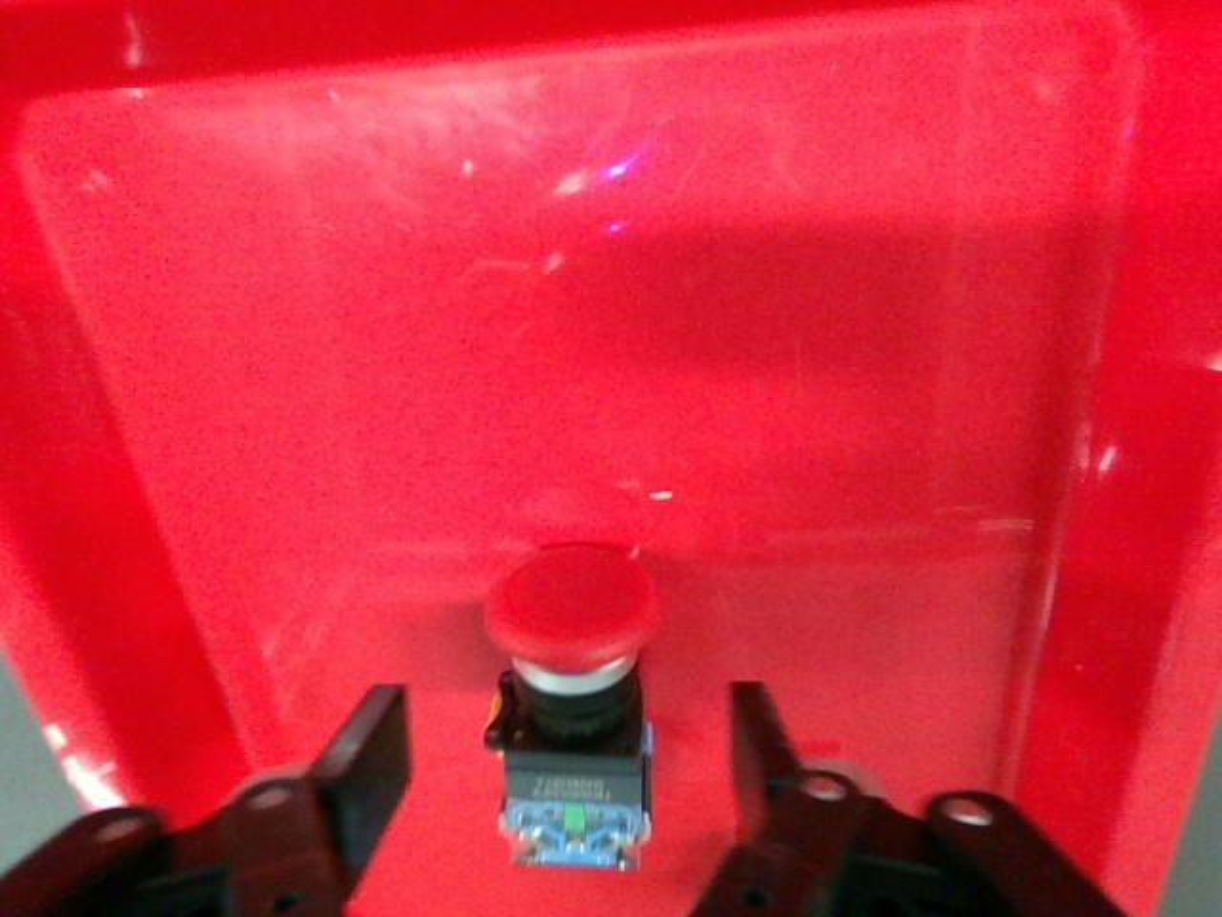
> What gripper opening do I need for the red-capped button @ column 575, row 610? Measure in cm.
It's about 3.7 cm across.
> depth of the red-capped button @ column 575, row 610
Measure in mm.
It's roughly 159 mm from the lens.
